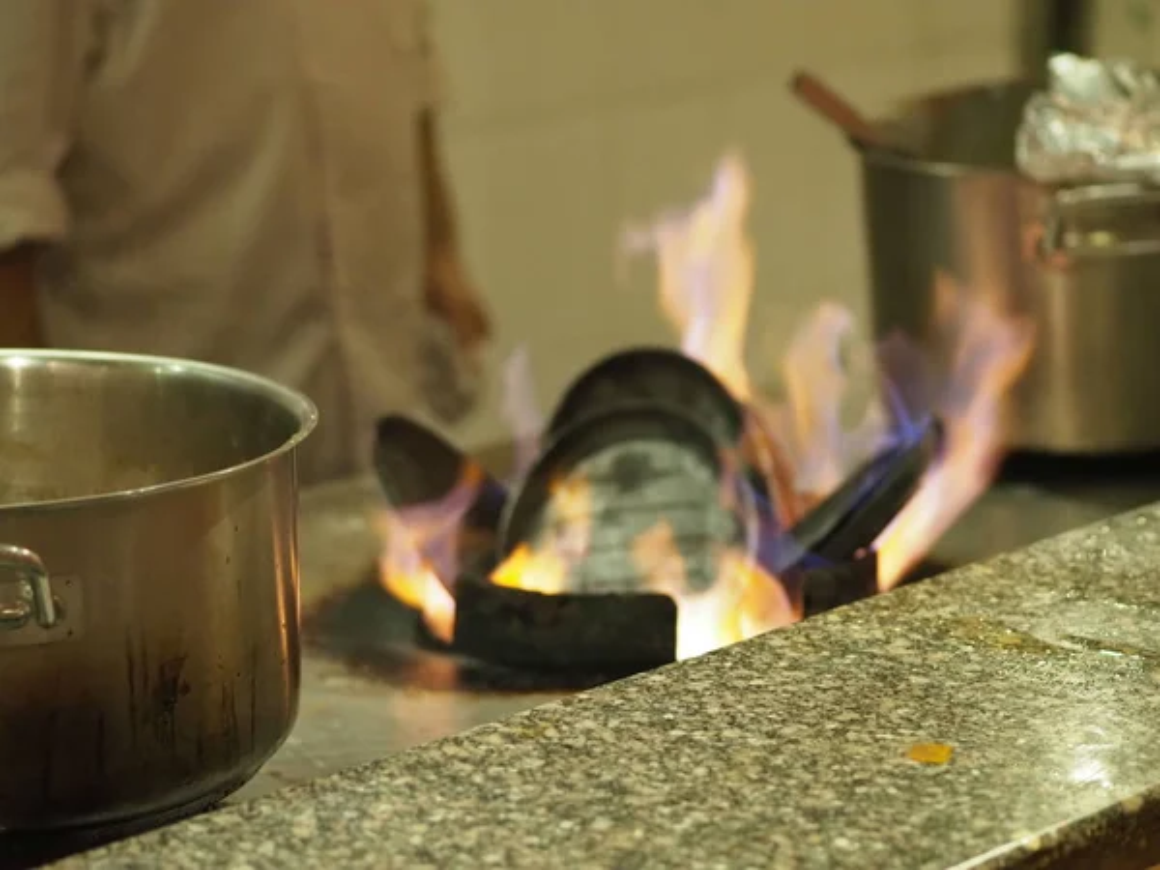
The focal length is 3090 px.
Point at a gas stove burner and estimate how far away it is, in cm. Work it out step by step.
Pixel: (615, 503)
Edges: (383, 569), (917, 484)
Size in pixels = √((917 − 383)² + (569 − 484)²) = 541 px
Real size ≈ 38.0 cm
Distance = focal length × real size ÷ size in pixels = 3090 × 38.0 ÷ 541 = 217.0 cm
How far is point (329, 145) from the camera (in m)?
2.811
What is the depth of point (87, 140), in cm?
270.6
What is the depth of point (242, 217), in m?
2.795
